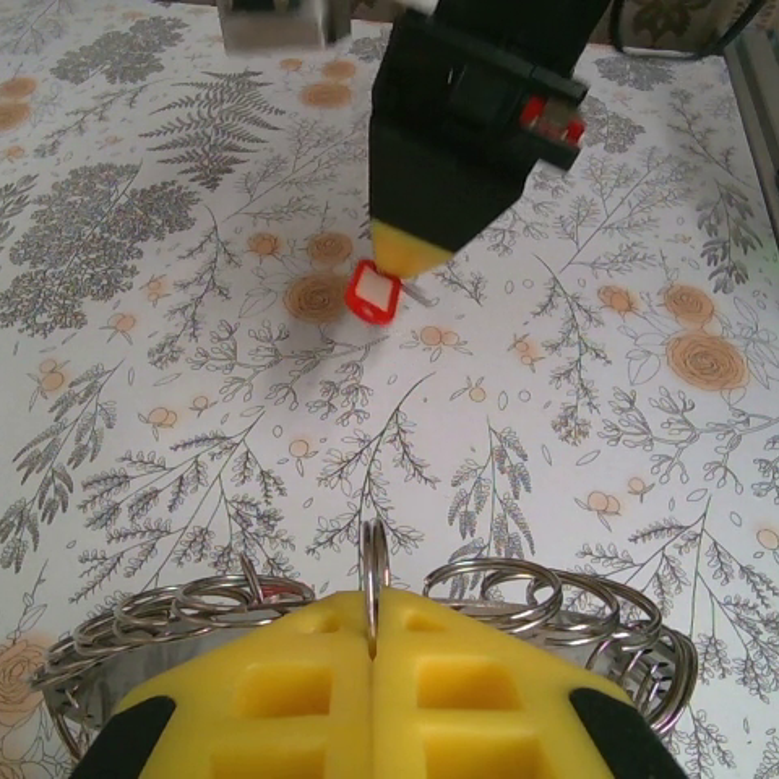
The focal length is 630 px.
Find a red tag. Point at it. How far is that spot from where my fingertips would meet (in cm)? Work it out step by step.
Where the fingertips would meet: pixel (371, 621), depth ≈ 9.4 cm
Red tag: pixel (374, 292), depth ≈ 26.1 cm
Ahead = object depth - fingertip depth = 26.1 - 9.4 = 16.7 cm
Right of the fingertips ≈ 0.4 cm
Down from the fingertips ≈ -7.4 cm
Straight-line distance = √(ahead² + right² + down²) = √(16.7² + 0.4² + (-7.4)²) = 18.3 cm
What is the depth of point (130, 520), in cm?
26.6
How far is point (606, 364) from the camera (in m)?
0.317
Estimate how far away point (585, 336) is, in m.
0.329
